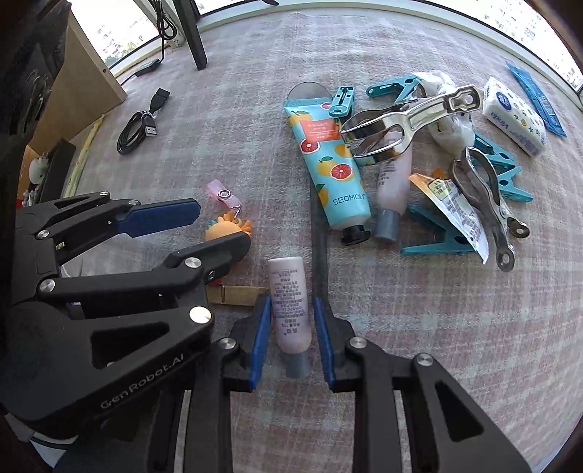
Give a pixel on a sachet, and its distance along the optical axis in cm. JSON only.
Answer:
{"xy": [459, 211], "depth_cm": 9.7}

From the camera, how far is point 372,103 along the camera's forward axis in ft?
0.48

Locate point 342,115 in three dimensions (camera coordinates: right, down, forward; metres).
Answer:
(0.031, -0.078, 0.119)

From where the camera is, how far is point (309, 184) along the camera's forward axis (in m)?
0.14

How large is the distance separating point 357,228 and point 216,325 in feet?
0.36

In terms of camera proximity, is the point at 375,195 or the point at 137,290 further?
the point at 375,195

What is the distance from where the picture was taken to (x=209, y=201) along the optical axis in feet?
0.52

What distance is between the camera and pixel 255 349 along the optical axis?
0.07 metres

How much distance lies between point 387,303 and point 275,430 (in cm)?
12.2

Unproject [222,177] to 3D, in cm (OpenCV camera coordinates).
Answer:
(-5.3, -4.9, 15.9)

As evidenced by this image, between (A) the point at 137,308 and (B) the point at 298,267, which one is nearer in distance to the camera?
(A) the point at 137,308

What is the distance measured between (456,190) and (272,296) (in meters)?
0.13

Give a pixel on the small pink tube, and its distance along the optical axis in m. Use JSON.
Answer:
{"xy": [290, 306], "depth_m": 0.114}

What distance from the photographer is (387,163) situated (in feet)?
0.39

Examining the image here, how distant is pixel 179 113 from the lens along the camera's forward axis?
0.614 ft

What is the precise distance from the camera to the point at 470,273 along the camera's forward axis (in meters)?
0.11

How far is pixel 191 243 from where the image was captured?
0.510 feet

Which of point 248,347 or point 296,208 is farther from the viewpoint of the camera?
point 296,208

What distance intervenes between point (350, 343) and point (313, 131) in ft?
0.41
